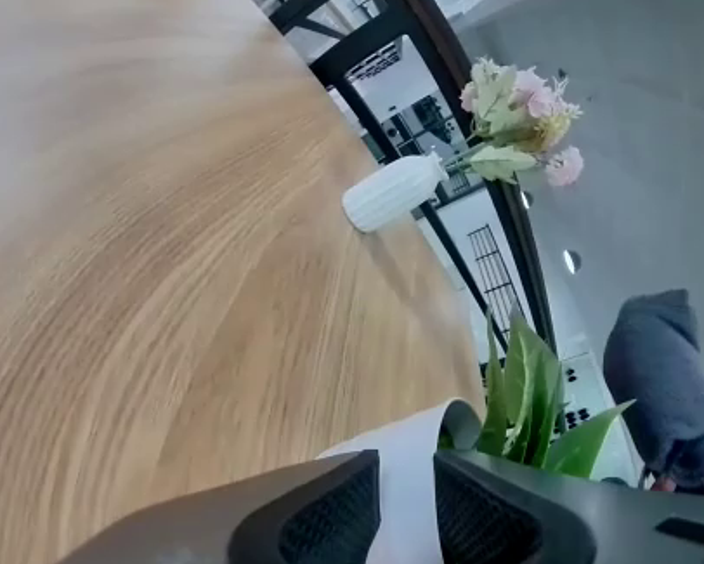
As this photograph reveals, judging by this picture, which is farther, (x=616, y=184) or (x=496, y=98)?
(x=616, y=184)

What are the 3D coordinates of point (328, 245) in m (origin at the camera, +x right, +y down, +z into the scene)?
(-0.023, -0.036, 0.260)

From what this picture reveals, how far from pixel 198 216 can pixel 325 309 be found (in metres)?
0.11

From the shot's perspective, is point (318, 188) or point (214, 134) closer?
point (214, 134)

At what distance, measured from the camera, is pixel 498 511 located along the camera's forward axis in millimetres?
47

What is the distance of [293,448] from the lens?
0.14 meters

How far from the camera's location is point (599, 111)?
93.29 inches

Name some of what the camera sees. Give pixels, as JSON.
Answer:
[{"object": "white pot", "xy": [403, 462]}, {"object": "cloth", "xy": [671, 380]}]

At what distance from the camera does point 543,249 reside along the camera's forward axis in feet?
17.24

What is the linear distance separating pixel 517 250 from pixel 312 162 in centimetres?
64.9

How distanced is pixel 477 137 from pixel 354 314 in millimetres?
252

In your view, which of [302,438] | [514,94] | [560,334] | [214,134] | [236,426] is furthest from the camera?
[560,334]

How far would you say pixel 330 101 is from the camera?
1.556ft

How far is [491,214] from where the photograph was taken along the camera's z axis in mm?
5989

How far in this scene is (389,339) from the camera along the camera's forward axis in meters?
0.28

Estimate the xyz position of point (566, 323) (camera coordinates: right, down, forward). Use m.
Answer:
(4.575, 0.769, 4.434)

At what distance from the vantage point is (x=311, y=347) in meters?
0.18

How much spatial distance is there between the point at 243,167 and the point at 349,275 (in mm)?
137
